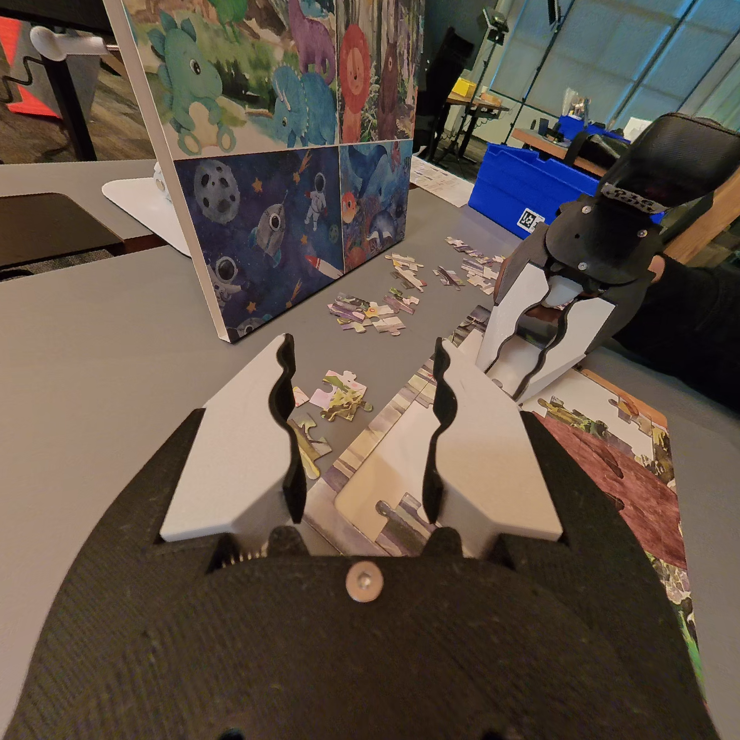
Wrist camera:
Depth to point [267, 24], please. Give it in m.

roughly 0.174 m

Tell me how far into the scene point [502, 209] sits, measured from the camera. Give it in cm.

roughly 58.0 cm

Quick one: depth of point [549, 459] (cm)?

roughly 7.6 cm

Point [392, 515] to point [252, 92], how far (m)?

roughly 0.254 m

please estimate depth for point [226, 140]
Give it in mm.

roughly 174 mm

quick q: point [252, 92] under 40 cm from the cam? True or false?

true

